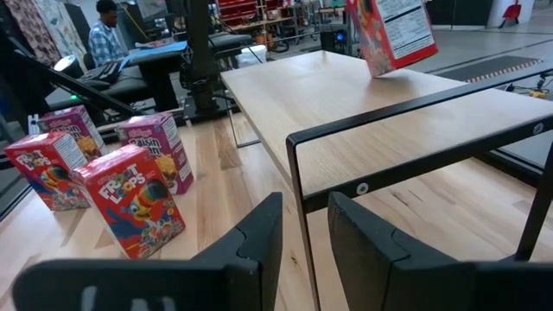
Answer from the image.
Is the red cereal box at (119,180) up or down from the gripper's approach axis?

It's down.

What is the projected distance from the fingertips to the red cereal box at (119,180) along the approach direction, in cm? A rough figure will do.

Something like 17 centimetres.

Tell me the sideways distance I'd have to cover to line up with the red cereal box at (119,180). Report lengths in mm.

Just about 178 millimetres left.

